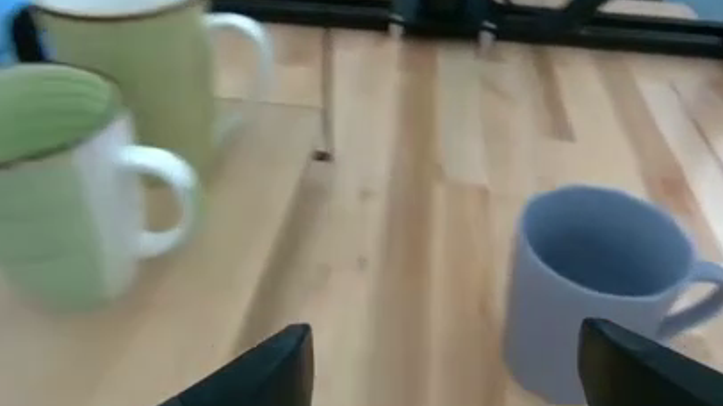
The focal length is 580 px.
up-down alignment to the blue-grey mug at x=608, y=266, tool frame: down by 2.6 inches
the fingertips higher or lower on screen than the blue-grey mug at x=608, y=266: lower
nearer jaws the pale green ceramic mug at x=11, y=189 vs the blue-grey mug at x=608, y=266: pale green ceramic mug
